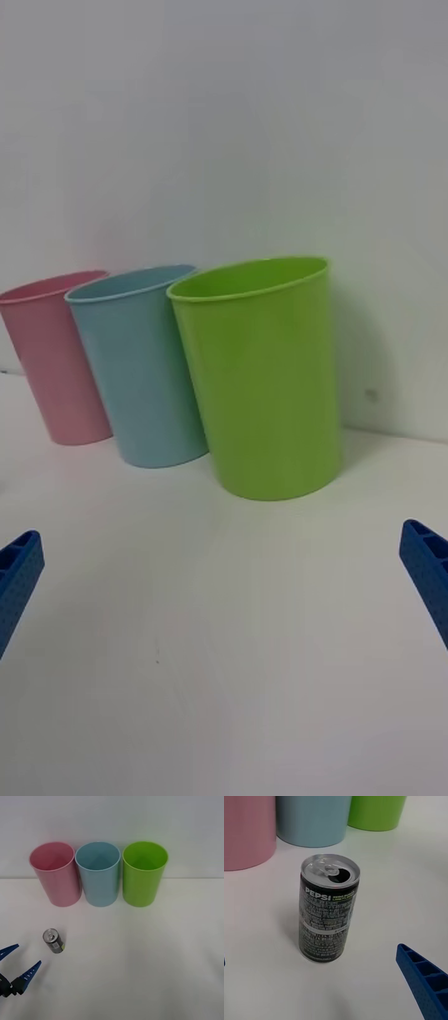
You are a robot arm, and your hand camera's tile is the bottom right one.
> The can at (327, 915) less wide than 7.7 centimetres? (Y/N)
Y
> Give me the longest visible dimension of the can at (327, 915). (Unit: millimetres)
Probably 111 millimetres.
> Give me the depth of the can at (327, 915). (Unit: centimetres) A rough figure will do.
The can at (327, 915) sits about 20 centimetres away.
